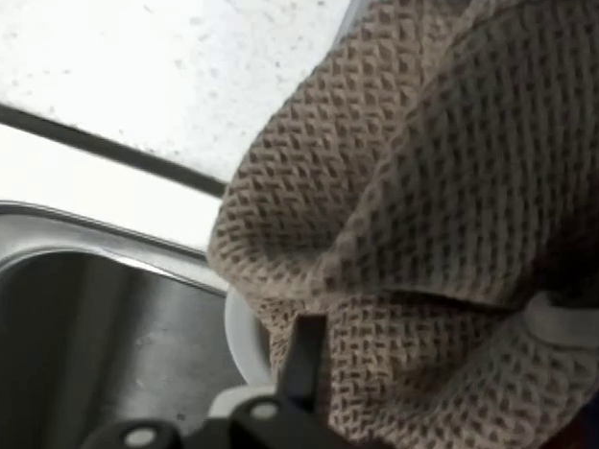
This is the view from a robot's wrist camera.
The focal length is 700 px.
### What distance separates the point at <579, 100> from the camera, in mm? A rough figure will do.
151 mm.

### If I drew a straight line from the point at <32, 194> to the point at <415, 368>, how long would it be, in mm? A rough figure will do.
163 mm.

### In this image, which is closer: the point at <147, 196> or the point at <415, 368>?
The point at <415, 368>.

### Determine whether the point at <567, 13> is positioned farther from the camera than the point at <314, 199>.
Nope.

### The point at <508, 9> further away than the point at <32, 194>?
Nope.

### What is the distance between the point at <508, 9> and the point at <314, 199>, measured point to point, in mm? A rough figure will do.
72 mm.

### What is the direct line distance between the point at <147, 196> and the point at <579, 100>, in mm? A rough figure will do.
160 mm.

